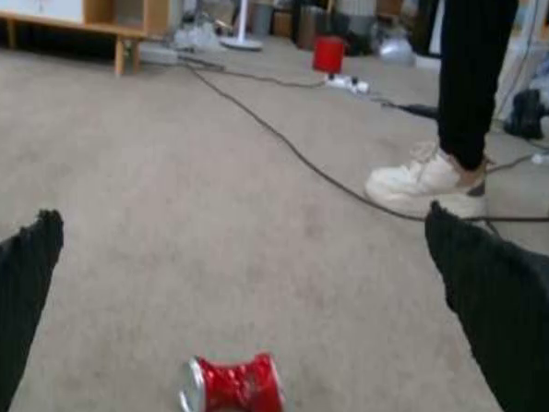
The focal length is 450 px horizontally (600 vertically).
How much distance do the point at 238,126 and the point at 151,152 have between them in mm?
424

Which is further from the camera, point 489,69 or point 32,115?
point 32,115

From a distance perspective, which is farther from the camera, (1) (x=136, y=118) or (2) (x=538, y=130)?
(2) (x=538, y=130)

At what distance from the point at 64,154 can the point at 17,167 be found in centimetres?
13.7

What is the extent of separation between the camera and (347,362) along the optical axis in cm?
62.0

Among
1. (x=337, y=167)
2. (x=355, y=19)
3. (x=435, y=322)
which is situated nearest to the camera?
(x=435, y=322)

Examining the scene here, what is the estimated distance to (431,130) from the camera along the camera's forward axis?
6.281 ft

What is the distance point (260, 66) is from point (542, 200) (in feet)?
5.536

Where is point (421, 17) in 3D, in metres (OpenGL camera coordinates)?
(1.217, 1.195, -4.067)

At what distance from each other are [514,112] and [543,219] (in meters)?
1.021

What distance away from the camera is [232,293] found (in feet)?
2.330

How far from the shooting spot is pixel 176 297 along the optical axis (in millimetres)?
674

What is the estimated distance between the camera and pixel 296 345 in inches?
24.80

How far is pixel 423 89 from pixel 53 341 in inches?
105.38

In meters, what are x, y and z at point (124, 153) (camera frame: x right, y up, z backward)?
(-0.401, 0.104, -1.158)

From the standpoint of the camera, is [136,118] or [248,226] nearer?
[248,226]

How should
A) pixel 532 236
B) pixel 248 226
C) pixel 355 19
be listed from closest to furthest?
1. pixel 248 226
2. pixel 532 236
3. pixel 355 19

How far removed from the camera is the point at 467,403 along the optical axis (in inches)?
23.59

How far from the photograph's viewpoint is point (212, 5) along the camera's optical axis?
13.187ft

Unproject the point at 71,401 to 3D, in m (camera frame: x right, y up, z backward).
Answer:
(-0.229, -0.166, -0.475)

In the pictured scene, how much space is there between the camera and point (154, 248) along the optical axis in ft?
2.566

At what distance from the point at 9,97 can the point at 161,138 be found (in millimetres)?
606

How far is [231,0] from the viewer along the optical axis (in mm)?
3997
